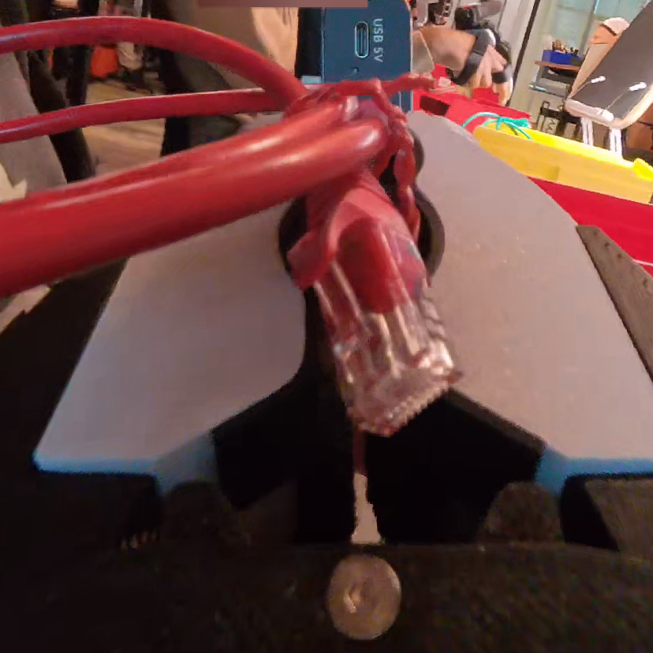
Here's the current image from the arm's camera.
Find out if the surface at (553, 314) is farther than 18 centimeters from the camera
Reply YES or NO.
NO
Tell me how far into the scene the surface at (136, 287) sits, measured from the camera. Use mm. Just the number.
86
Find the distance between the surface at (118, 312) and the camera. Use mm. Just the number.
83
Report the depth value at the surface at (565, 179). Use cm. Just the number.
92.0
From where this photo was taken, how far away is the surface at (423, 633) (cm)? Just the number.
5.5
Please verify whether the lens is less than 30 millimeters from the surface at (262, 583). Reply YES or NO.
NO
